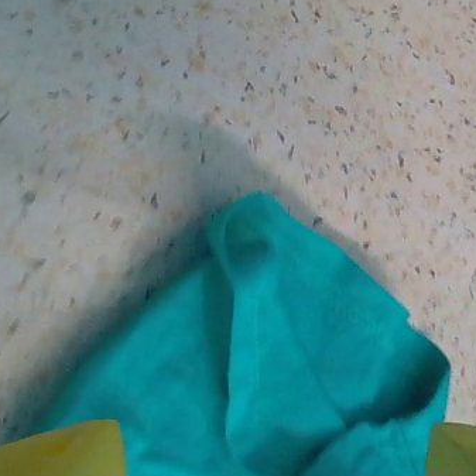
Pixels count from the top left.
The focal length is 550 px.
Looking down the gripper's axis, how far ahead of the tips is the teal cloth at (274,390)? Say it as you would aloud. Seven centimetres.
